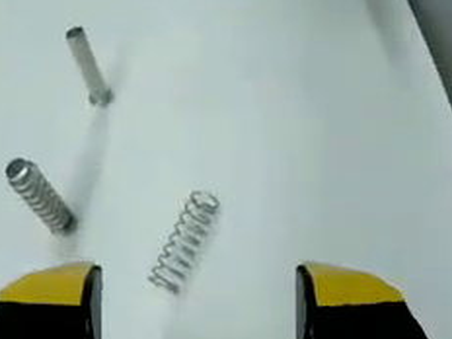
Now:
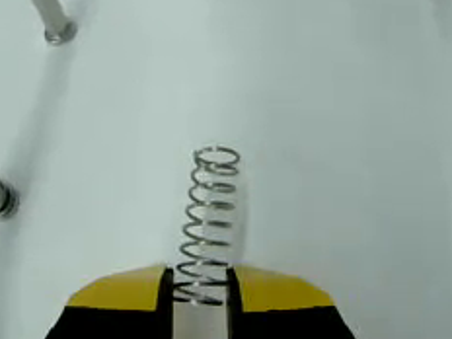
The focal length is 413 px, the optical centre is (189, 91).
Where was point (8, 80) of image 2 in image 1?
[61, 134]
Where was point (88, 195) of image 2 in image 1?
[132, 217]
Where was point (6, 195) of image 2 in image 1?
[69, 218]
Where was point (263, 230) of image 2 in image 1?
[264, 235]
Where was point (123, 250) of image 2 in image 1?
[161, 254]
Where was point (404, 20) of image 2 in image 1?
[370, 76]
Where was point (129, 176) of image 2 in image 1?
[163, 201]
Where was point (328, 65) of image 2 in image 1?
[309, 115]
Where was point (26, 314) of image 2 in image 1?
hidden
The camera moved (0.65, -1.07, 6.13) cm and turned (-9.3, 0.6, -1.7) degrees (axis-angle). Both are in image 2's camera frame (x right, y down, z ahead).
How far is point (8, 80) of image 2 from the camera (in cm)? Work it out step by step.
Same point in image 1: (61, 134)
Lens distortion: too large to triangulate
Estimated depth: about 19.5 cm
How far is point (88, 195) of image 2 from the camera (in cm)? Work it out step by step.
Same point in image 1: (132, 217)
Lens distortion: too large to triangulate
Estimated depth: about 15.9 cm
